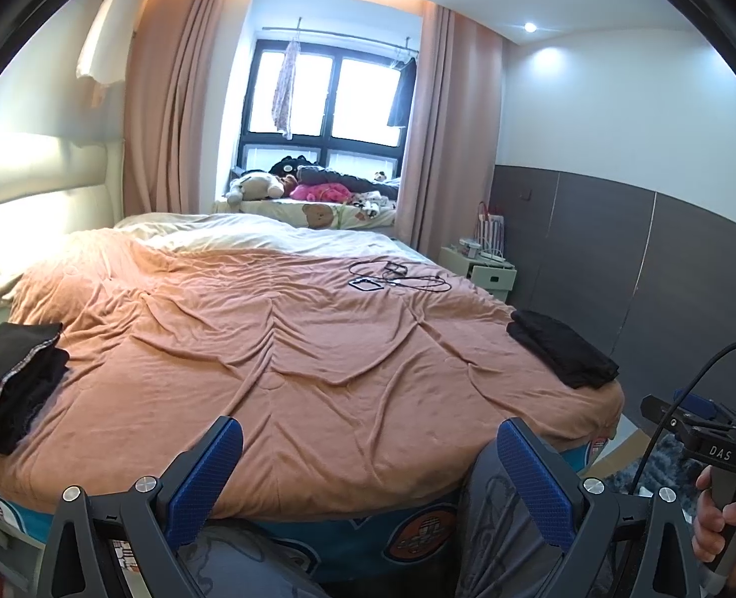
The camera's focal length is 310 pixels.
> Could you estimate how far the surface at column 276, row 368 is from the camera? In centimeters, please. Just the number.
53.0
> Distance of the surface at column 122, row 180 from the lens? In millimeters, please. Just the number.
1395
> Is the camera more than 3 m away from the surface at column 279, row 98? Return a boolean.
False
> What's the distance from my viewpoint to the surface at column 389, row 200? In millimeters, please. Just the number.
2135
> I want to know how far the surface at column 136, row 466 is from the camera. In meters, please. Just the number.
0.261
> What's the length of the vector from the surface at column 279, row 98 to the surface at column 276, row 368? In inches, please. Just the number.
81.9
